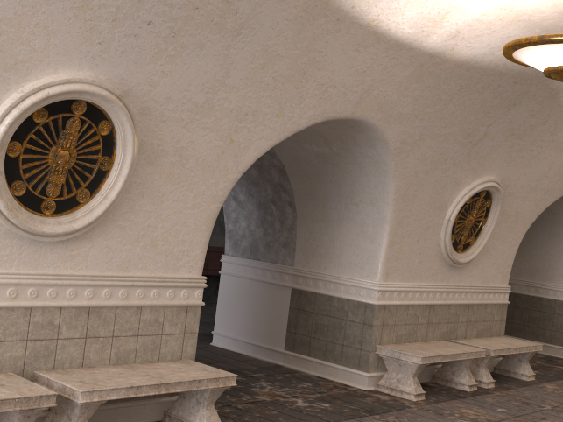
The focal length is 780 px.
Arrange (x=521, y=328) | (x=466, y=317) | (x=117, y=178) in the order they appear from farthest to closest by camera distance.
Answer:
1. (x=521, y=328)
2. (x=466, y=317)
3. (x=117, y=178)

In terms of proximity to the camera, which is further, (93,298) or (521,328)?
(521,328)

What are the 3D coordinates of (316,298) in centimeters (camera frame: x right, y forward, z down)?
(42, 941, 106)

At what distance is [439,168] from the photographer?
8892 millimetres

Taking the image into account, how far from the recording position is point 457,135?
8.65 m

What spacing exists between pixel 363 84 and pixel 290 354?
3.90 metres

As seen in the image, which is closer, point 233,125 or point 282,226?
point 233,125

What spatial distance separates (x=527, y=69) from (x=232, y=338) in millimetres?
5011

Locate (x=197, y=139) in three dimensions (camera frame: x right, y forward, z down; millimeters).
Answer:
(-684, 6307, -581)

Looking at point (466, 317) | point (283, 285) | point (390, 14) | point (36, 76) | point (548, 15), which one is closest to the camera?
point (36, 76)

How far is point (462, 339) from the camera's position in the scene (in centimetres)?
1035

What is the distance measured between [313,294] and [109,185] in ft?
13.7

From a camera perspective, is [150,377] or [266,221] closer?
[150,377]

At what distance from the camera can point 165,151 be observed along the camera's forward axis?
20.2 feet

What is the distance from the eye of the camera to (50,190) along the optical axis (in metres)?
5.53

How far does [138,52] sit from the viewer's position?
5.46m

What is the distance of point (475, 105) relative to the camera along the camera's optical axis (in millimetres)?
8327

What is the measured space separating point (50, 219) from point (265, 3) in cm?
221

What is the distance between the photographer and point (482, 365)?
989 centimetres

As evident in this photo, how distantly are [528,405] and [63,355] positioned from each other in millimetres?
5643

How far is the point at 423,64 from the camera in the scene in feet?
23.7

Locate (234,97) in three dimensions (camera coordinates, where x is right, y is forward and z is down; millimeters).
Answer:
(-384, 6296, -921)

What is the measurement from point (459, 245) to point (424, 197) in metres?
1.32
